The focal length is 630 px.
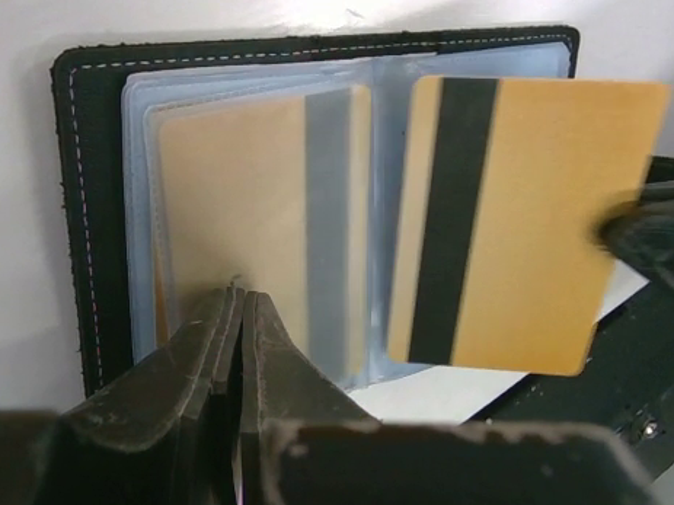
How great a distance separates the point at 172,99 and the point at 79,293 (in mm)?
46

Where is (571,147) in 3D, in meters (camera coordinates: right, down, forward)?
(0.055, -0.025, 0.156)

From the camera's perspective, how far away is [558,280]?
0.560ft

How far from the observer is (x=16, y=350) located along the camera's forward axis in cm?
13.2

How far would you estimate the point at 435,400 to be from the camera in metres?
0.23

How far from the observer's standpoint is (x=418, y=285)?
176 mm

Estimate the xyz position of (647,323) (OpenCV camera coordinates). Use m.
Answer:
(0.136, 0.031, 0.297)

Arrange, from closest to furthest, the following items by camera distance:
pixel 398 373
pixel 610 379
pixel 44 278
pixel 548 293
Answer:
pixel 44 278, pixel 548 293, pixel 398 373, pixel 610 379

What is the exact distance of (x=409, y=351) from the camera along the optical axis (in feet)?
0.61

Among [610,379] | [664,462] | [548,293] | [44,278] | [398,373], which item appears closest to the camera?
[44,278]

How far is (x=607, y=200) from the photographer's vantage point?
0.526 feet

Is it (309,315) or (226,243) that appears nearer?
(226,243)

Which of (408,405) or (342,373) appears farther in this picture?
(408,405)

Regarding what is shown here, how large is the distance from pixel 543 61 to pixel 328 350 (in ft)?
0.34

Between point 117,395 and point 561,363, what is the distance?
0.14 meters

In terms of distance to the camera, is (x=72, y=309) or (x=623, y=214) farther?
(x=623, y=214)

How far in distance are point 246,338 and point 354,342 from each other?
0.08 m

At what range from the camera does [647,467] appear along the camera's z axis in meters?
0.35

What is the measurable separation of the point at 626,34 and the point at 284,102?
5.35 inches

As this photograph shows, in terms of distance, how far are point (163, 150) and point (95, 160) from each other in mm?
14

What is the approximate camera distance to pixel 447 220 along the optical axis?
0.546 feet

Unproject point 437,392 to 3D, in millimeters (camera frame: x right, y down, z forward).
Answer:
(34, 49, 228)

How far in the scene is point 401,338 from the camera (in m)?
0.18
